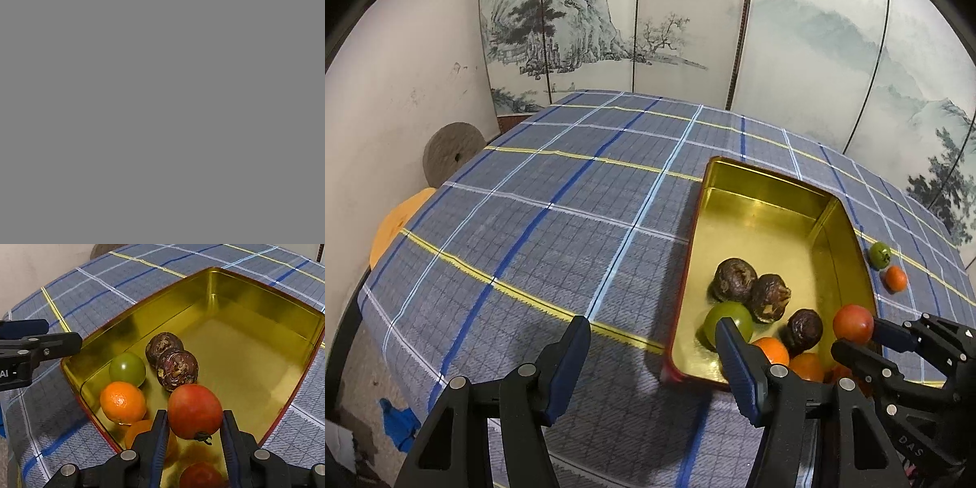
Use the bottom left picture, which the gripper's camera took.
For this photo, is the red tomato seen at (195, 411) or the gold tin seen at (261, 298) closer to the camera? Reply in plain English. The red tomato is closest.
In this image, is the red tomato seen at (195, 411) narrower than 0.044 m? Answer yes or no. yes
